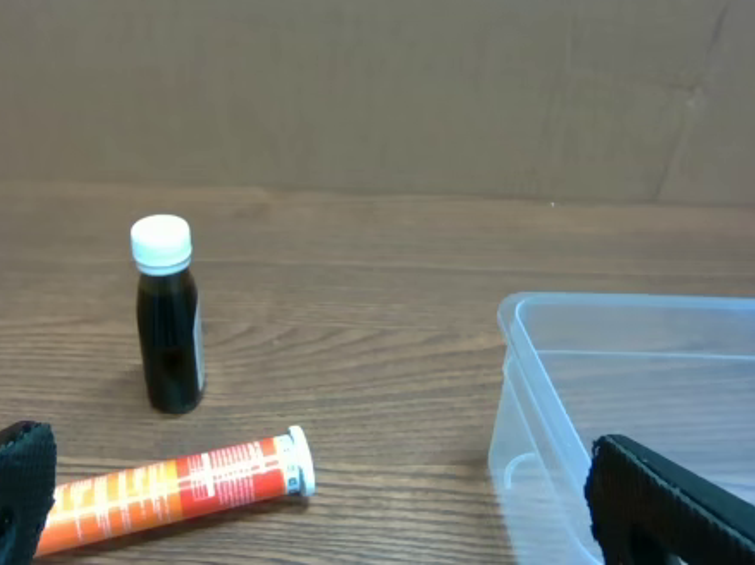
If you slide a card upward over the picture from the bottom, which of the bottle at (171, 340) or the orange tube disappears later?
the bottle
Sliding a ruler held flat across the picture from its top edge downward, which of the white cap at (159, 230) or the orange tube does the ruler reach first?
the white cap
